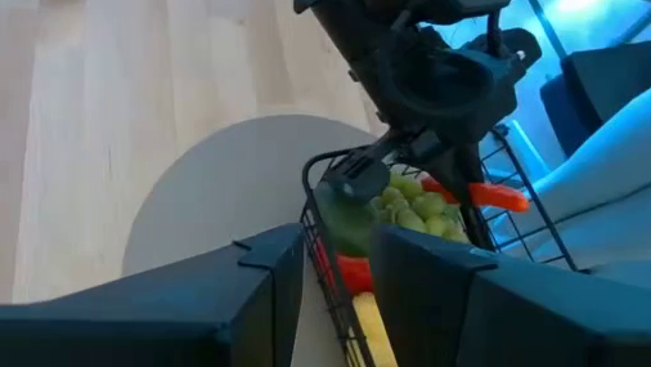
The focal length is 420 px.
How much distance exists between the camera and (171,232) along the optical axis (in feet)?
1.300

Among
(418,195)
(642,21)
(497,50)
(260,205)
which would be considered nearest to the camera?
(497,50)

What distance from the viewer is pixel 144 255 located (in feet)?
1.239

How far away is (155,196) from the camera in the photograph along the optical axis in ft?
1.329

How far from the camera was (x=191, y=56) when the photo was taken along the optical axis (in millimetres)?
495

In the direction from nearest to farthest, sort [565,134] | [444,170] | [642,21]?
[444,170], [565,134], [642,21]

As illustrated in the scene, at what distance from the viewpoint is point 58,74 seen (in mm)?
423

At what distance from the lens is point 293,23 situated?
1.904 feet

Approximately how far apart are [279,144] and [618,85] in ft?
4.230

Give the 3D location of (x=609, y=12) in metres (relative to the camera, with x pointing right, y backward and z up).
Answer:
(1.687, -2.533, 1.022)

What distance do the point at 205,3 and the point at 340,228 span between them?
38.5 cm

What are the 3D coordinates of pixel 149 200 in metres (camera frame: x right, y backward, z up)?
(-0.174, -0.402, -0.017)

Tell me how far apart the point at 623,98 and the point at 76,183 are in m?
1.479

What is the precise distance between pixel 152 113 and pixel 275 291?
42.8 centimetres

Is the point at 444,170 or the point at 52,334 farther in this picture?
the point at 444,170

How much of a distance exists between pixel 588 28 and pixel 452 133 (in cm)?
265.0

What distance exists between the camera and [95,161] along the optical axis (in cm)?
39.9

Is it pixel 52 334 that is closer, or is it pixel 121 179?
pixel 52 334

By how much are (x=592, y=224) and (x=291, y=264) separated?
37.14 inches

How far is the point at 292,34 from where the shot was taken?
57.0cm

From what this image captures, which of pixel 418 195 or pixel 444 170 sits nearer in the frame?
pixel 444 170

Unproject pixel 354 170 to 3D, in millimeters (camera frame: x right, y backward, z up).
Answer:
(20, -306, 10)

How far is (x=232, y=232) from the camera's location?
1.372 feet
